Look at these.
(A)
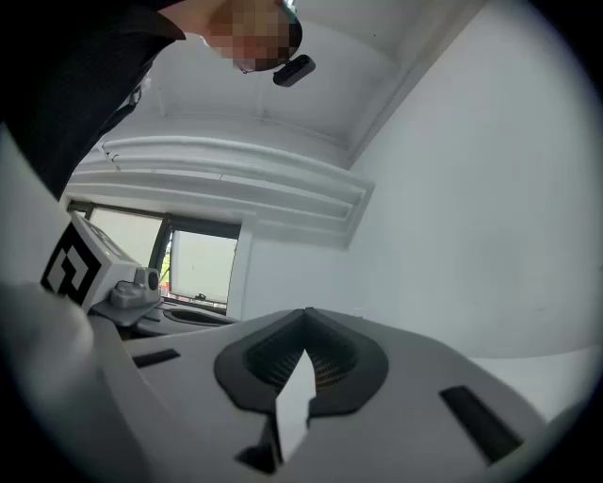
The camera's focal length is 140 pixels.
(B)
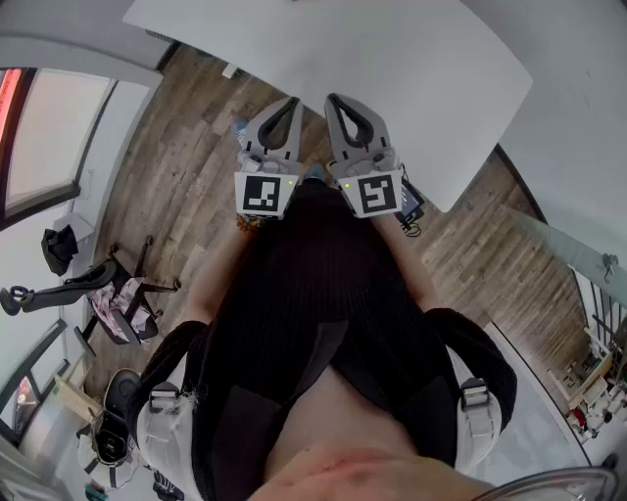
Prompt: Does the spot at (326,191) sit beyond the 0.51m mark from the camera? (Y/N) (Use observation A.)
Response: Y

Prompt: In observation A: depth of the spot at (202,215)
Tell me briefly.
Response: Somewhere near 1.32m.

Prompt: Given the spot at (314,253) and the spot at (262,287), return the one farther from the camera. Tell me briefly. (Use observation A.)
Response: The spot at (314,253) sits farther back.

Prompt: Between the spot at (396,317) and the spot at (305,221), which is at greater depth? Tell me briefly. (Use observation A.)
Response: The spot at (305,221) is the farther one.

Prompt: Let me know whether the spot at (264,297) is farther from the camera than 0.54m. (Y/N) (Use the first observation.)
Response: Y

